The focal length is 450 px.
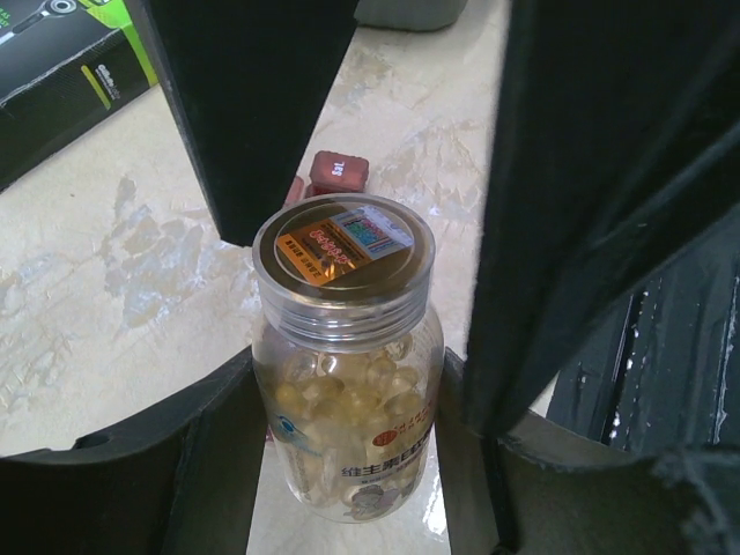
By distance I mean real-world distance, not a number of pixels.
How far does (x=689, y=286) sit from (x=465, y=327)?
0.17 metres

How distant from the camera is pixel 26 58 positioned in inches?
11.67

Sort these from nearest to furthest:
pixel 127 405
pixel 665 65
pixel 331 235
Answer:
pixel 665 65
pixel 331 235
pixel 127 405

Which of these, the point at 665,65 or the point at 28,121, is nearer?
the point at 665,65

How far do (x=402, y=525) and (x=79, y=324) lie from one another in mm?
235

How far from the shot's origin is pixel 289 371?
0.344ft

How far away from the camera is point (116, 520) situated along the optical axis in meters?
0.06

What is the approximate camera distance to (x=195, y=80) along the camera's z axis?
3.82 inches

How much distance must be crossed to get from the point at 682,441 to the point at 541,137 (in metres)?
0.32

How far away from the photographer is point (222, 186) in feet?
0.37

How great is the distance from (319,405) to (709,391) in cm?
30.6

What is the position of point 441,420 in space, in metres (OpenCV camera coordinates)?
(0.017, 0.037, 0.121)

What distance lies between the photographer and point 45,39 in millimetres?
304

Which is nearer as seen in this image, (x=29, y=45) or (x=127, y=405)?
(x=127, y=405)

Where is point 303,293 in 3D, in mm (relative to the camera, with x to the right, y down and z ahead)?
(-14, 2, 88)

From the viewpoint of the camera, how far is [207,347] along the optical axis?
0.29 m

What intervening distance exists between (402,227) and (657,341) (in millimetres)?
288

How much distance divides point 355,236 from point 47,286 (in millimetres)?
287

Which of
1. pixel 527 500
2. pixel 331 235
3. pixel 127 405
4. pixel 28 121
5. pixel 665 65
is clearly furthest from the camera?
pixel 28 121

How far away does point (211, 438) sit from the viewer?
90mm

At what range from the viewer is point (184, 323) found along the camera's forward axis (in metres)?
0.29

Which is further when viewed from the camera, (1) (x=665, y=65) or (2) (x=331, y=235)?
(2) (x=331, y=235)

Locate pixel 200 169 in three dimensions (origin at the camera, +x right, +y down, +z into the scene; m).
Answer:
(-0.042, -0.027, 0.107)
